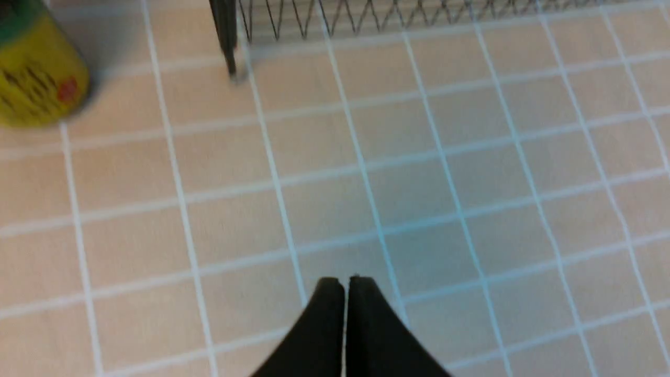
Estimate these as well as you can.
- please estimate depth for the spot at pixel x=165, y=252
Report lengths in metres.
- 0.224 metres
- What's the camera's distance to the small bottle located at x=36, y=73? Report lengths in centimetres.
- 17.9 centimetres
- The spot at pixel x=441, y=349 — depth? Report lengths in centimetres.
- 24.2 centimetres
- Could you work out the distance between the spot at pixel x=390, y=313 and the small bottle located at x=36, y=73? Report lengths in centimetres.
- 16.6 centimetres
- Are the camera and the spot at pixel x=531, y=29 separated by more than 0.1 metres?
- Yes
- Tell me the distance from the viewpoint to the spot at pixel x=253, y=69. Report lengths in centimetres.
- 25.5 centimetres
